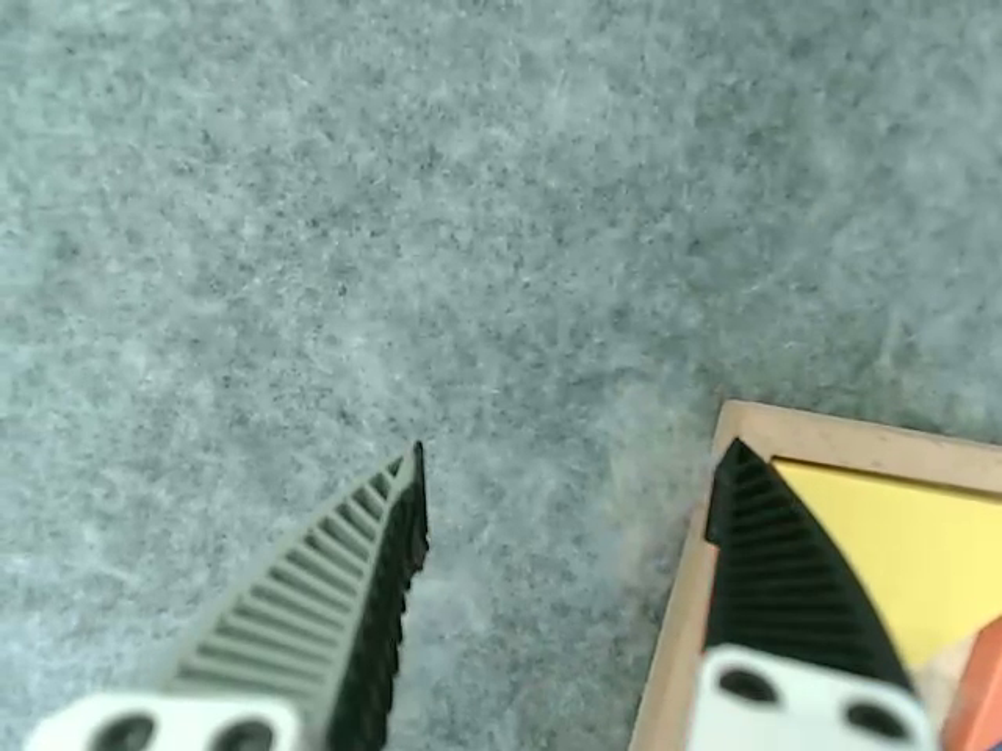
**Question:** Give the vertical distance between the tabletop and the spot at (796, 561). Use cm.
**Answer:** Measured up from the tabletop, the spot at (796, 561) is at 7 cm.

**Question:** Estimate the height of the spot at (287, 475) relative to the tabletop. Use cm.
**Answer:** Relative to the tabletop, the height of the spot at (287, 475) is 0 cm.

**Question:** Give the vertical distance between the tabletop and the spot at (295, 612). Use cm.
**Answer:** The spot at (295, 612) is 7 cm above the tabletop.

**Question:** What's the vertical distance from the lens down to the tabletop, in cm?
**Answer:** The lens's height over the tabletop is 15 cm.

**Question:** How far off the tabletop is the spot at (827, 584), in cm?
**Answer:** Relative to the tabletop, the height of the spot at (827, 584) is 7 cm.

